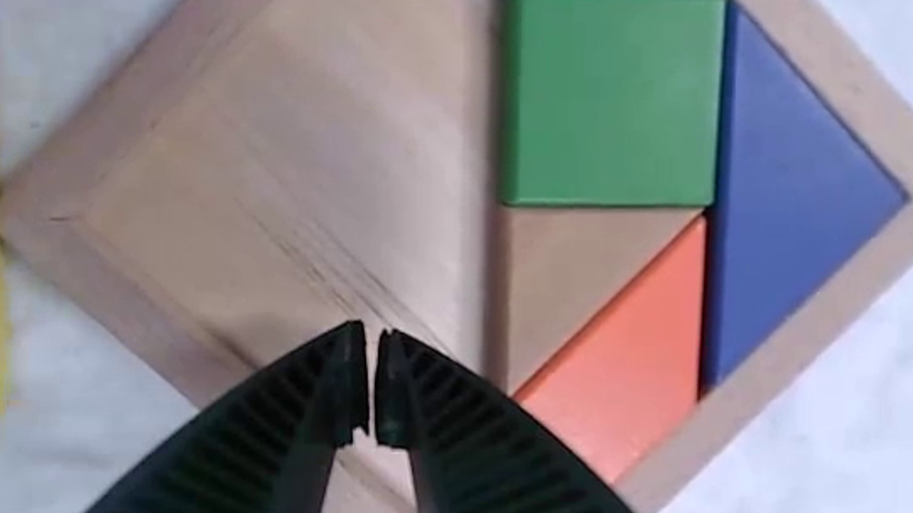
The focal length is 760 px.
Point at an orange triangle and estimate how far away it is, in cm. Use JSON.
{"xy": [621, 373], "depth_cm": 13.2}
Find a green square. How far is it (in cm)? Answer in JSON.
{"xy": [613, 95], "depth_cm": 12.5}
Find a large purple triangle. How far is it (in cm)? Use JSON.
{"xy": [799, 205], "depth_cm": 13.0}
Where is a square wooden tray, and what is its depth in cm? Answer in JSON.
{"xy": [98, 264], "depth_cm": 12.9}
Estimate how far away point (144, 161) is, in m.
0.128
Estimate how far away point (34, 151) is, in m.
0.129
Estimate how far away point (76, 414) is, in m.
0.135
